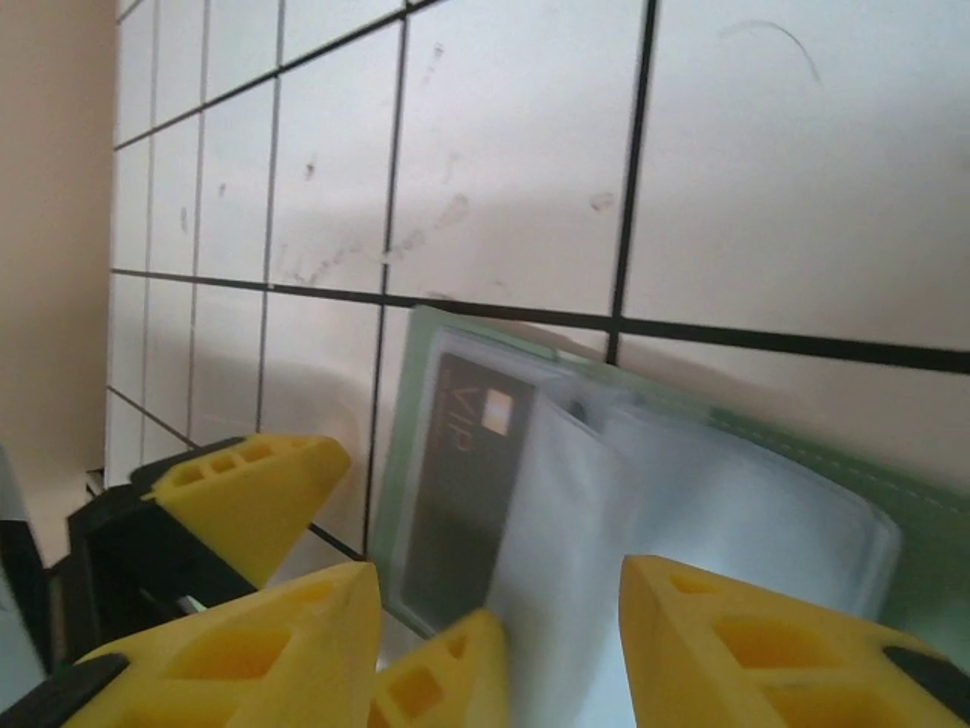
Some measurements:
### how much further does the gripper need to advance to be level with the holder at 409,395
Answer in cm.
10.7 cm

### Whether the holder at 409,395 is to the gripper's right.
no

